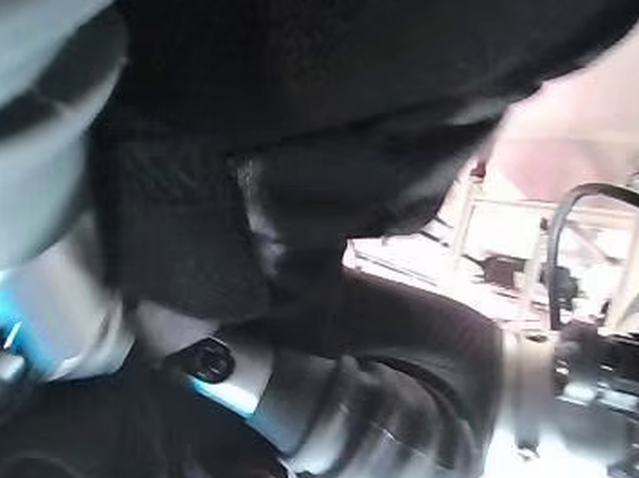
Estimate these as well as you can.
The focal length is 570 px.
[request] how far apart pixel (130,103) and pixel (630,417)
[centimeters] Roughly is fine.
[reply] 14
[request] how far apart pixel (630,389) and pixel (495,115)
[centimeters] Roughly is fine.
[reply] 9
[request] how far apart pixel (319,354) and pixel (553,6)
[centimeters] Roughly is fine.
[reply] 10
[request] Estimate how far from the lens pixel (630,417) is. [centimeters] Roughly is fine.
[reply] 15
